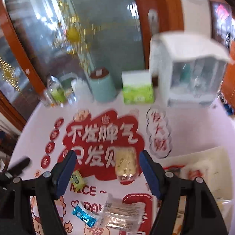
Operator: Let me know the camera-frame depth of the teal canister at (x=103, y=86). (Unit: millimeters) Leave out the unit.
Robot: 461
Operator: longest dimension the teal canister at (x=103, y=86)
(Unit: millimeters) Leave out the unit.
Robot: 163
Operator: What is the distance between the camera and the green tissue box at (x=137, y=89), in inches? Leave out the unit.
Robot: 17.2
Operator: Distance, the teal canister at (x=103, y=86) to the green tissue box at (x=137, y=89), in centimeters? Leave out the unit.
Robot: 14.3
